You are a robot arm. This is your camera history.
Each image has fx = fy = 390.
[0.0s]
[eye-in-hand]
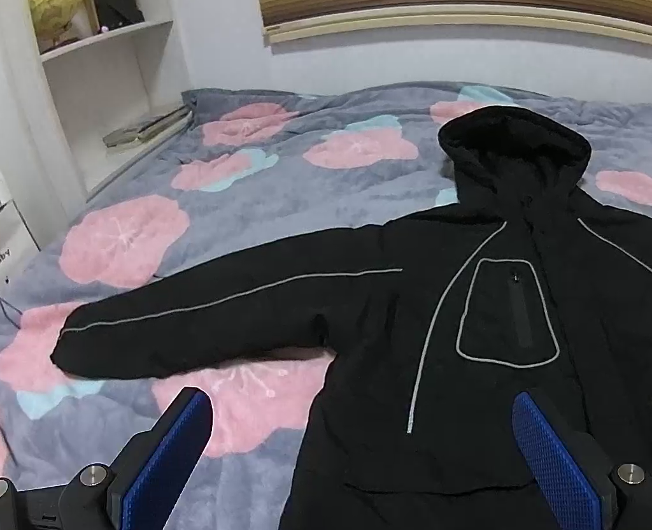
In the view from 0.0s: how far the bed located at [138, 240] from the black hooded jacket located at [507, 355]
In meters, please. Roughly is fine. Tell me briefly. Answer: approx 0.63 m
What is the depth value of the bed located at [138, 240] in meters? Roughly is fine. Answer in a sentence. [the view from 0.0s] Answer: It's about 0.67 m away.
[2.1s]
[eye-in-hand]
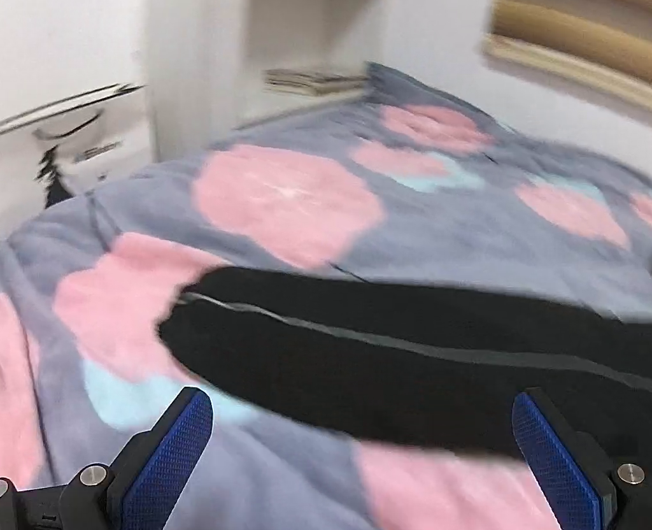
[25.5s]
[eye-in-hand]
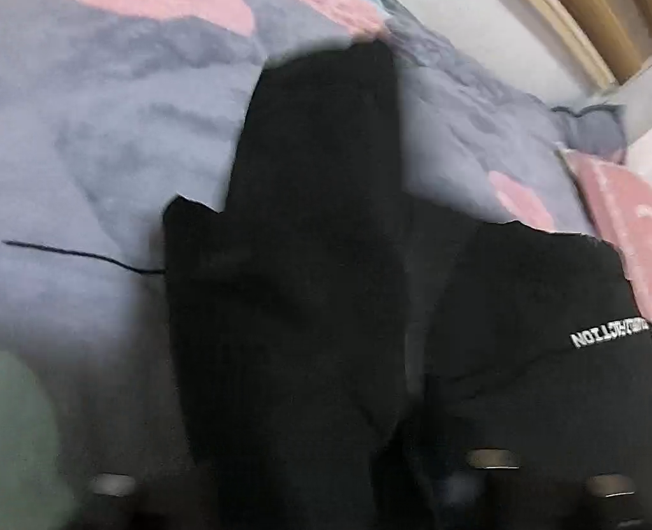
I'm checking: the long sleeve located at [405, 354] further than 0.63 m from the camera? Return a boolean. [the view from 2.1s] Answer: False
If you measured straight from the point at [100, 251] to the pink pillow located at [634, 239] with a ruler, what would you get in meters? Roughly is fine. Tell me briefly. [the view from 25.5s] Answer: ~0.90 m
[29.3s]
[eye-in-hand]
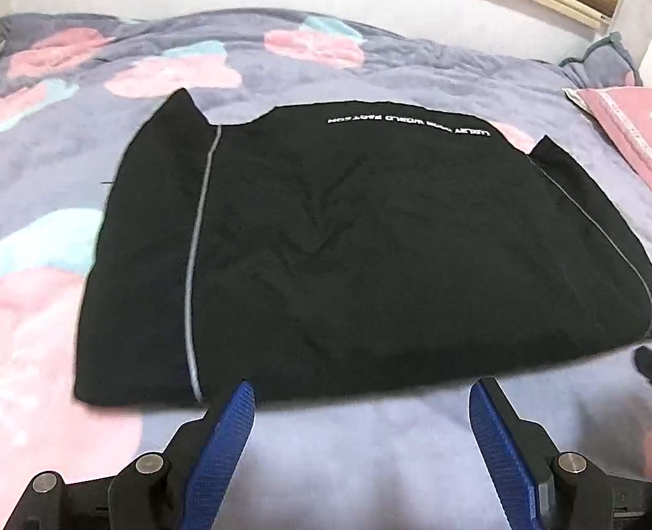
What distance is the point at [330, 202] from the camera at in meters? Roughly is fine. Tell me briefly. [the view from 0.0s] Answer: Somewhere near 0.65 m.
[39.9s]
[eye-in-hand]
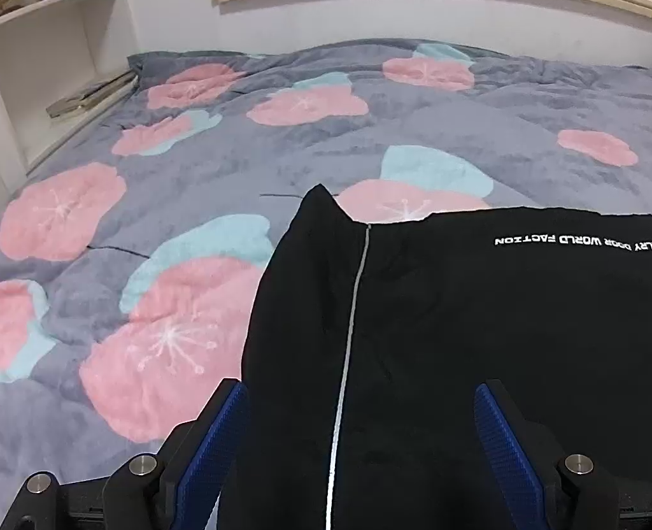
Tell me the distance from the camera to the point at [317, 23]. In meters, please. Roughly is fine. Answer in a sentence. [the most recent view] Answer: The depth is 0.92 m.
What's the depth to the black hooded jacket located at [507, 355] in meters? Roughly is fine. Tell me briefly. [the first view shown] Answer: Maybe 0.34 m.
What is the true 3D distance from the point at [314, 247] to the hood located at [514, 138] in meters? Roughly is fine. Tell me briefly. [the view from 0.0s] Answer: About 0.41 m, straight-line.
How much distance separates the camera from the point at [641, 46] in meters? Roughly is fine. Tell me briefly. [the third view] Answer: Around 0.68 m.
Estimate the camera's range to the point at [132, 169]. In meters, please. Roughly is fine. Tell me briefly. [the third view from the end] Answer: Estimated at 0.19 m.
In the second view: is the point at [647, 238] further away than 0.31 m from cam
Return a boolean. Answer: True
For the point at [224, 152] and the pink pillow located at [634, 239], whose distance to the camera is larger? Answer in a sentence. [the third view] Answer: The pink pillow located at [634, 239] lies farther out.
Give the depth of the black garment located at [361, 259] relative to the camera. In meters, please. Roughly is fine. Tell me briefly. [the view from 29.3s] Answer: 0.24 m or so.
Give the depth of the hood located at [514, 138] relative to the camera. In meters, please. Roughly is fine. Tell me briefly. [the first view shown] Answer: Approximately 0.62 m.
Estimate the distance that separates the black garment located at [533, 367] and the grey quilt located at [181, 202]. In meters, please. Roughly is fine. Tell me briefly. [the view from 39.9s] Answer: Best guess: 0.49 m.
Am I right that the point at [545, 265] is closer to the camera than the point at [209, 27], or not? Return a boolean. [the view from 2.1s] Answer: True
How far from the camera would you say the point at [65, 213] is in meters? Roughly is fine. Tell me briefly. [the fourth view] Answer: About 0.32 m.
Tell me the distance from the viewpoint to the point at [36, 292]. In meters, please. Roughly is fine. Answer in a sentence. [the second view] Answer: It's about 0.33 m away.
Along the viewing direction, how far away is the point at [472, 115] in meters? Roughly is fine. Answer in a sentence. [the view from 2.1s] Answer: The point at [472, 115] sits about 0.95 m away.
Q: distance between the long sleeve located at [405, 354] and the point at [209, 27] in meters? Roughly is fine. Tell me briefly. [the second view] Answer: Close to 0.60 m.
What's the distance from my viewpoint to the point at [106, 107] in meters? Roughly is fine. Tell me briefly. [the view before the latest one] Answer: 0.48 m.
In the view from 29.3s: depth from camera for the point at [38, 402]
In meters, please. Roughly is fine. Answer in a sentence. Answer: The depth is 0.19 m.
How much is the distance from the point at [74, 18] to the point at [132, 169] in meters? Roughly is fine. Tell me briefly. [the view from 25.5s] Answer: approx 0.16 m
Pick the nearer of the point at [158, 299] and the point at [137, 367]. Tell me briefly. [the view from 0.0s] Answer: The point at [137, 367], by the look of it.
